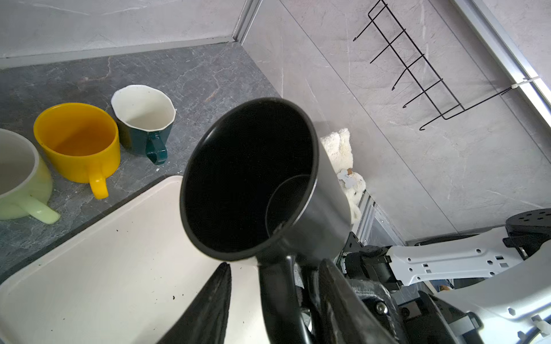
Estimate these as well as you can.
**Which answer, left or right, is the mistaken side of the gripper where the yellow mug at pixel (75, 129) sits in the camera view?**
right

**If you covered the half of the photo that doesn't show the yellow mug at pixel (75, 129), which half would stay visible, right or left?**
left

